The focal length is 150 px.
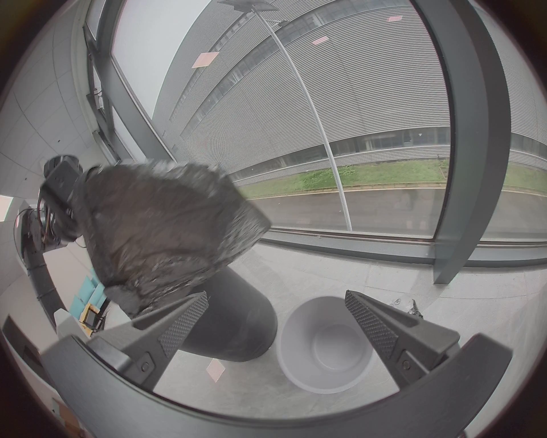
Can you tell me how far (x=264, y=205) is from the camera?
2.707ft

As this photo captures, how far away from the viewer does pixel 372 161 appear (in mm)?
381

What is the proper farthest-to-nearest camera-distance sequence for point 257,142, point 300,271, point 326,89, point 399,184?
point 300,271 → point 257,142 → point 399,184 → point 326,89

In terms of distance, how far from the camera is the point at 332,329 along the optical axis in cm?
42.7

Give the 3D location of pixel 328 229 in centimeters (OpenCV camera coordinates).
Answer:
(27.2, 4.7, 70.6)

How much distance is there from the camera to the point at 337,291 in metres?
0.536

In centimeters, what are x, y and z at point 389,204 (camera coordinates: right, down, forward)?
(41.1, -5.3, 44.4)

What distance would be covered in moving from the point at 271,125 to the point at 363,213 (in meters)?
0.480

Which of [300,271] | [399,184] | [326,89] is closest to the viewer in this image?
[326,89]

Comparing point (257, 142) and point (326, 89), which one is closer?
point (326, 89)

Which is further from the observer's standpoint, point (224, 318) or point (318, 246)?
point (318, 246)

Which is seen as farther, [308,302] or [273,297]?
[273,297]

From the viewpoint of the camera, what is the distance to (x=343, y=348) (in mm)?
364

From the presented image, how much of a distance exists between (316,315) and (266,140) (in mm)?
617

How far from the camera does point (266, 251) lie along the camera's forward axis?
91.1 cm

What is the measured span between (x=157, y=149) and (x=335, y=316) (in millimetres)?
1386

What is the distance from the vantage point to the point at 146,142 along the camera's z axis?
77.4cm

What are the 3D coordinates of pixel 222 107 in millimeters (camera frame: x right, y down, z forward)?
(-204, -445, 485)

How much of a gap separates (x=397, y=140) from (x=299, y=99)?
301 mm

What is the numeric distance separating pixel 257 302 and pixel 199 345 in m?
0.248

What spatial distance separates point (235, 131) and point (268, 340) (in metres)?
0.839

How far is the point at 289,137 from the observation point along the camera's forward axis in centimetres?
46.7

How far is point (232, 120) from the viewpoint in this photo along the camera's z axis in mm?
516
